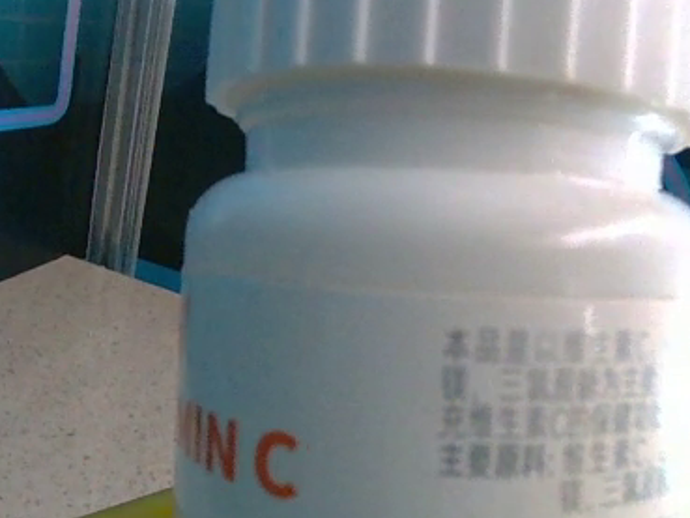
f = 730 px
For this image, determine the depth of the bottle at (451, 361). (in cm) 5cm
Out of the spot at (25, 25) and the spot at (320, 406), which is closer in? the spot at (320, 406)
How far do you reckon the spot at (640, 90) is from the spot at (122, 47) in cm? 73cm
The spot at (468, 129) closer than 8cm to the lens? yes
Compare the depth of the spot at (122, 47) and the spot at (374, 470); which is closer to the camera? the spot at (374, 470)
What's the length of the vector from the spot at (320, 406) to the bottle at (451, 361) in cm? 1cm
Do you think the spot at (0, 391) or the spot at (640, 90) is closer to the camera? the spot at (640, 90)
